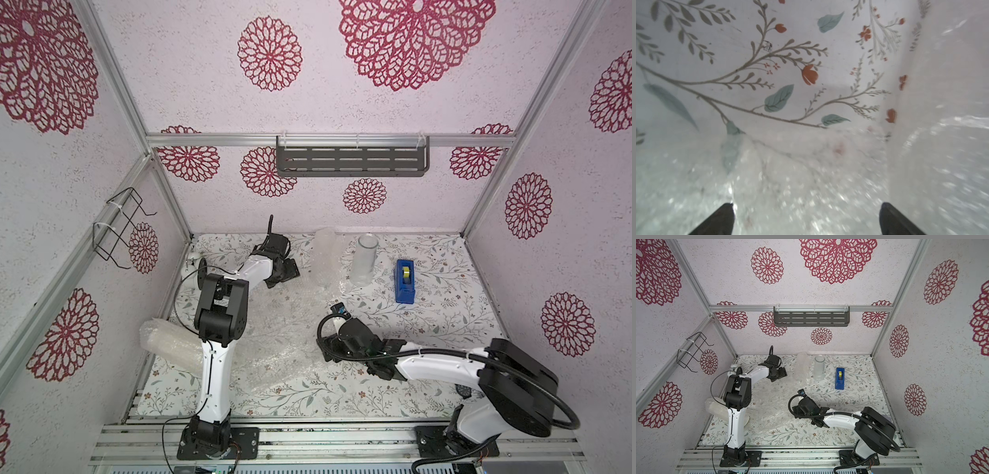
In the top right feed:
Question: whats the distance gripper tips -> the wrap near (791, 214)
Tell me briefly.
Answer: My estimate: 5.5 centimetres.

